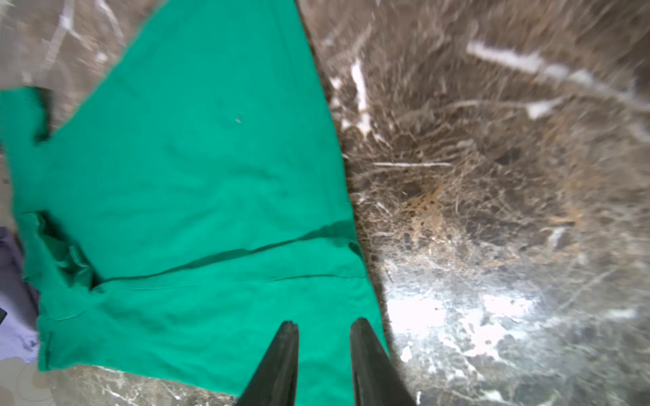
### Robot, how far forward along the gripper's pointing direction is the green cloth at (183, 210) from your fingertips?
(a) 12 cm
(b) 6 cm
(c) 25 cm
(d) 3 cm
a

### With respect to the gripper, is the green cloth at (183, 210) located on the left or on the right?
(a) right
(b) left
b

